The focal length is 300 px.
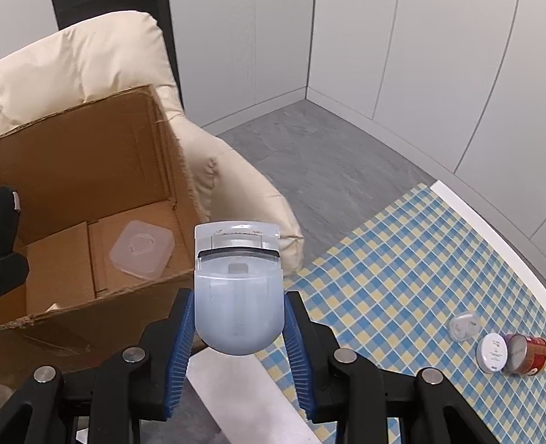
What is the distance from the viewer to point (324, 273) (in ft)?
1.253

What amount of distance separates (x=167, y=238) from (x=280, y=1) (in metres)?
1.191

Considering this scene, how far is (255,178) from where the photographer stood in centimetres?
38.1

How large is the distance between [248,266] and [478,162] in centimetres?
129.1

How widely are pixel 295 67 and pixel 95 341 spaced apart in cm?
151.9

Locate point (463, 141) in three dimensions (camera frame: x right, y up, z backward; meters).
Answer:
(0.810, 0.327, -1.037)

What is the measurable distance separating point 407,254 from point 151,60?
0.537 meters

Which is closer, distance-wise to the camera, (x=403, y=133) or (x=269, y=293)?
(x=269, y=293)

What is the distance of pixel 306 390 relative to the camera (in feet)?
0.249

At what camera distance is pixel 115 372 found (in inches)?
2.52

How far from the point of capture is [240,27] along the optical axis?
1028 mm

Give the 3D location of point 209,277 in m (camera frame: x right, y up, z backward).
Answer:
(-0.025, -0.022, -0.116)

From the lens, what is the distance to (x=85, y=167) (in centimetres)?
36.3

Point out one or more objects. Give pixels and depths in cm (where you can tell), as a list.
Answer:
- white round compact (493, 353)
- pale blue eyelash-curler case (237, 290): 11.5 cm
- clear case (464, 327)
- blue-and-yellow checked table (403, 285): 37.9 cm
- red can (527, 355)
- clear plastic lid (142, 248)

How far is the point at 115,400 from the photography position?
0.179ft

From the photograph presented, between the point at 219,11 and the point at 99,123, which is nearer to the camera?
the point at 99,123

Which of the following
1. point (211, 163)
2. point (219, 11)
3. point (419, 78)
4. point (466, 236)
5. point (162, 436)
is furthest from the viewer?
point (419, 78)

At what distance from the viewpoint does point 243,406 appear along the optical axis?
0.273 metres
